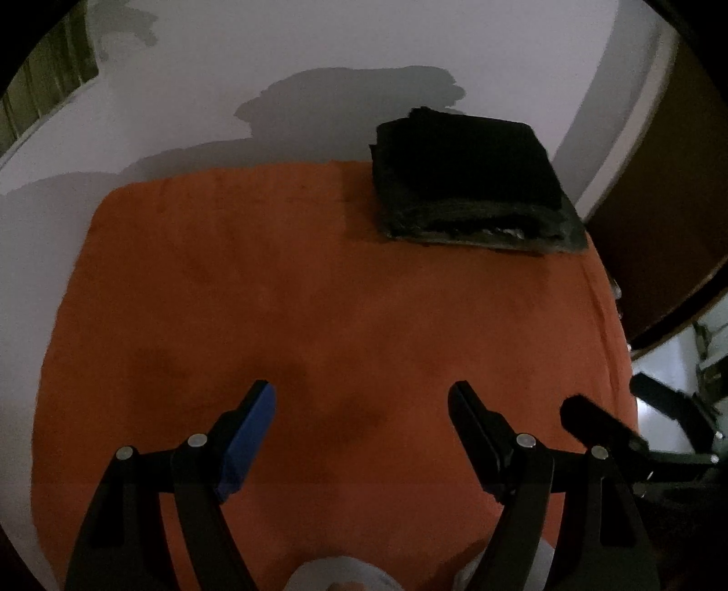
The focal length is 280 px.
Work out how far the spot at pixel <590, 341> is from the camera's viewpoint.
Answer:
Looks like 44.7 centimeters.
I want the depth gap: how far behind the spot at pixel <362, 518> is the spot at pixel <562, 181>?
Answer:
46.7 centimeters behind.
Can you tell how far the spot at pixel <454, 212> is from the camera?
Answer:
Roughly 40.5 centimeters from the viewpoint.
Who is nearer to the camera, the spot at pixel <395, 305> or the spot at pixel <429, 106>?
Answer:
The spot at pixel <395, 305> is nearer the lens.
Estimate the camera's range to the spot at pixel <492, 107>.
Answer:
About 59.1 centimeters.
Let me check the distance from the spot at pixel <562, 181> to the spot at pixel <395, 305>.
Answer:
Roughly 89.4 centimeters.
